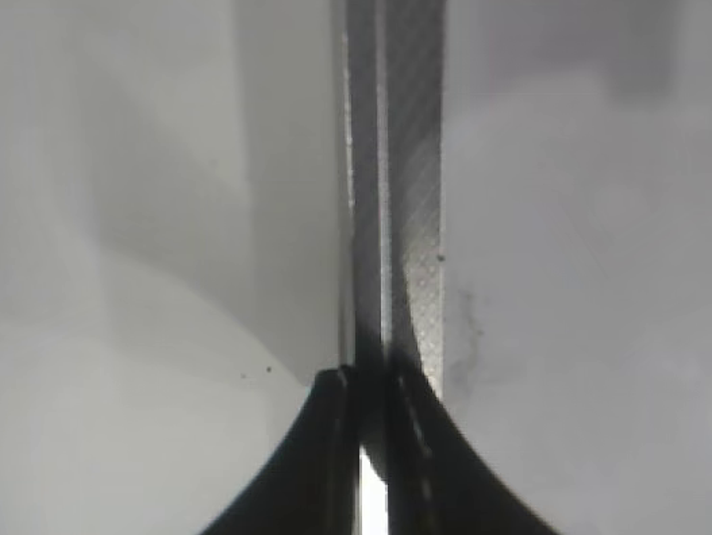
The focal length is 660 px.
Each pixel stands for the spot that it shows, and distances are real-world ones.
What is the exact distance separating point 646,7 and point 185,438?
0.11 m

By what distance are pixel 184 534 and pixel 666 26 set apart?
13.0 centimetres

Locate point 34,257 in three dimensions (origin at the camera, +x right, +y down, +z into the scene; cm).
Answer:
(-5.4, -0.2, 11.3)

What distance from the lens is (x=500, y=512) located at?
7.6cm

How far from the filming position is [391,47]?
0.344ft

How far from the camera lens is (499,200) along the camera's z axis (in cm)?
11.8

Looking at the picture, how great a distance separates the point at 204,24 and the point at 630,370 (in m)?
0.10

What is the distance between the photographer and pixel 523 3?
107 mm

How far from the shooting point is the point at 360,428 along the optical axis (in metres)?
0.13

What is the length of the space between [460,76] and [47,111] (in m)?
0.07

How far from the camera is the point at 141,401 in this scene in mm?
124

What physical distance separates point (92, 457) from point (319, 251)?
58 millimetres

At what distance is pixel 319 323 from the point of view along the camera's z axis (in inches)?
4.81

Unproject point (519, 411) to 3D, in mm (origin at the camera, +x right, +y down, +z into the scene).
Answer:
(33, 29, 134)

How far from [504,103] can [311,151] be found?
34 millimetres

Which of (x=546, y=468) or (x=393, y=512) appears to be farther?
(x=546, y=468)

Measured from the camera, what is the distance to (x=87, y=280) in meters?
0.12

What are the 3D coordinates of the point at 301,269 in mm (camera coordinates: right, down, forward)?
(-10, 0, 118)

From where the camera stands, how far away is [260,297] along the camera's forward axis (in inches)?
4.70
